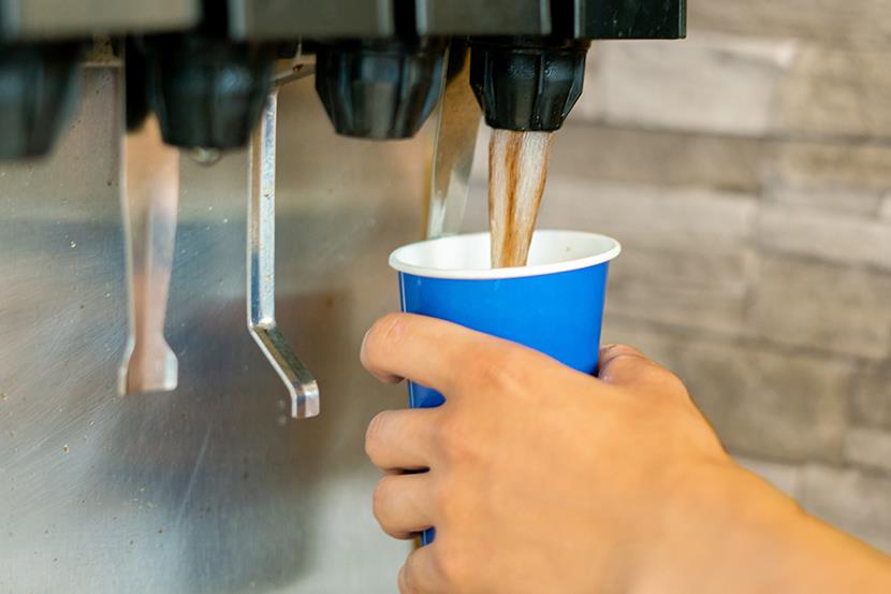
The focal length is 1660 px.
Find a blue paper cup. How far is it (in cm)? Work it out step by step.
Location: (512, 294)
Edges: (400, 294), (604, 294)
Span in pixels = 604 - 400 = 204 px
True span: about 7.6 cm
Distance = focal length * true span / span in pixels = 1660 * 7.6 / 204 = 61.8 cm
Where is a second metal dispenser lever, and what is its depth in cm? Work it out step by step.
Location: (266, 271)
Edges: (269, 93), (292, 416)
Span in pixels = sqrt((292 - 269)^2 + (416 - 93)^2) = 324 px
True span: about 12.2 cm
Distance = focal length * true span / span in pixels = 1660 * 12.2 / 324 = 62.5 cm
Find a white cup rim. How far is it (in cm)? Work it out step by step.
Location: (564, 237)
Edges: (390, 263), (619, 248)
Span in pixels = sqrt((619 - 390)^2 + (263 - 248)^2) = 229 px
True span: about 8.7 cm
Distance = focal length * true span / span in pixels = 1660 * 8.7 / 229 = 63.1 cm
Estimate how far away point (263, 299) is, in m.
0.64
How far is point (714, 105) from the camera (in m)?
0.89
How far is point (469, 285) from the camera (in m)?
0.61
